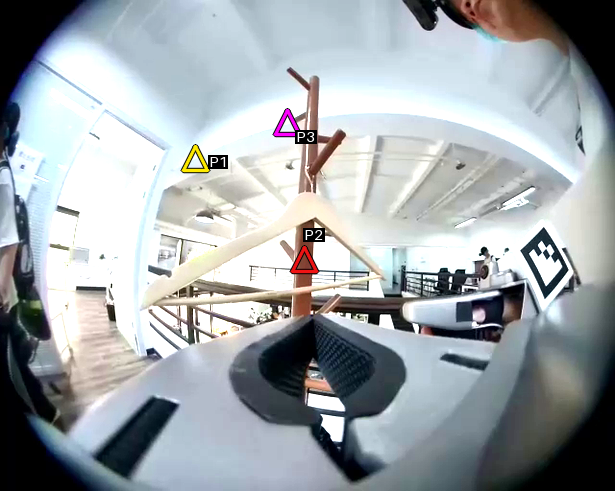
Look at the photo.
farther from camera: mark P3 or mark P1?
mark P1
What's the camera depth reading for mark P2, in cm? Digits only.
23
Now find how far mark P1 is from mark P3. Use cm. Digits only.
106
